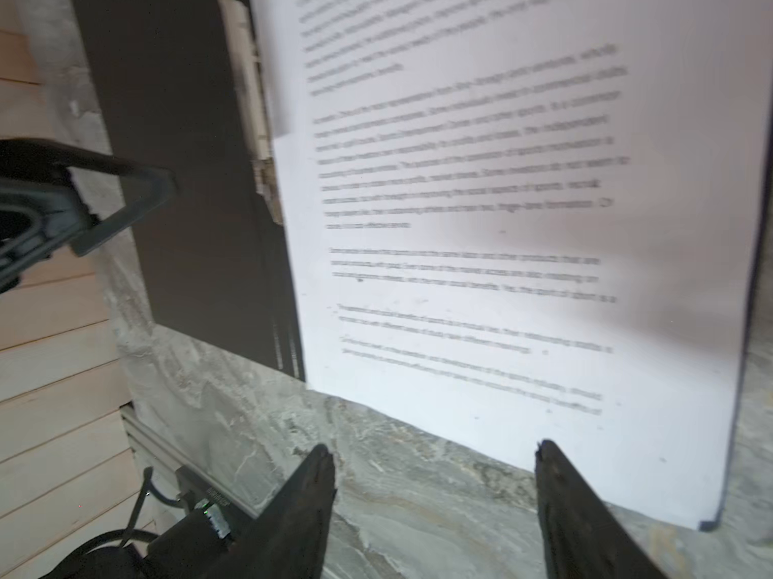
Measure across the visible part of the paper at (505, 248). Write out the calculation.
Real size ≈ 21.6 cm
Edge pixels: (289, 248), (754, 248)
Apparent size = 754 - 289 = 465 px
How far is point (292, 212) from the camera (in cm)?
20.6
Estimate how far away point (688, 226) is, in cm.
10.8
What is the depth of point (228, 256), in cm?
26.1
